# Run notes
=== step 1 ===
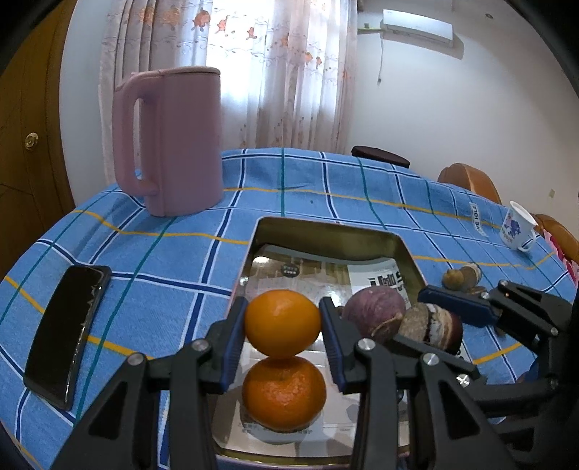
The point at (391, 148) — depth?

2.111 meters.

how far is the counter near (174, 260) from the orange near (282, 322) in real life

0.165 meters.

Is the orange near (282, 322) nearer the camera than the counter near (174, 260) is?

Yep.

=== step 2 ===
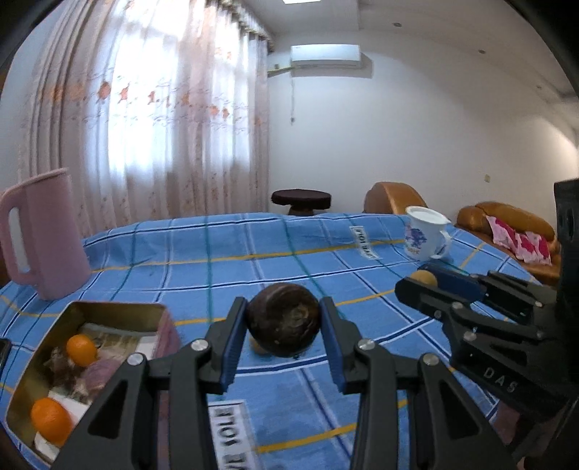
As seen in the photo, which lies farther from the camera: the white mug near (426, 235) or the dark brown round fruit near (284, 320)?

The white mug.

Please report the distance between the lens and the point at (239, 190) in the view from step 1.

0.369 meters.

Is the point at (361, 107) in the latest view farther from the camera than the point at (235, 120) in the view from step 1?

Yep.

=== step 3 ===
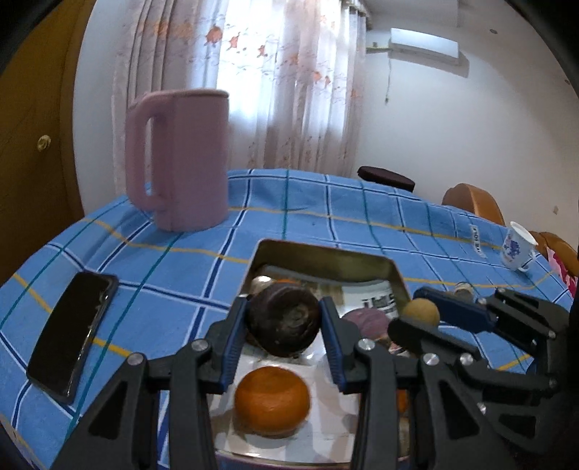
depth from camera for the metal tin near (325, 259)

0.233 meters.

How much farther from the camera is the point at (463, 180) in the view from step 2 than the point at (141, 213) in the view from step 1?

1.629 meters.

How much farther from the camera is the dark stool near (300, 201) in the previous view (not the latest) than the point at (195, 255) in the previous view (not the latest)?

1.658 meters.

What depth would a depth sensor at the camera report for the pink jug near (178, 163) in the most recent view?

0.263 meters.

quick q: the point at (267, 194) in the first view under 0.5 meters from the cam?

Yep.

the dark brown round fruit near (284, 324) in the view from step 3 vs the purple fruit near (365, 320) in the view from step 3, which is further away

The purple fruit.

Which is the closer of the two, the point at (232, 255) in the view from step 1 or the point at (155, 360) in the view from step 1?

The point at (155, 360) in the view from step 1.

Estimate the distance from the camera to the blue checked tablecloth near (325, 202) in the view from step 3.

0.406 meters.

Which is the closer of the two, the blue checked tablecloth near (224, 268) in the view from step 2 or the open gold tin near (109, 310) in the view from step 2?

The open gold tin.

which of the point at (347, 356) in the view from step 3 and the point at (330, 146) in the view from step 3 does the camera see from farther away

The point at (330, 146) in the view from step 3.

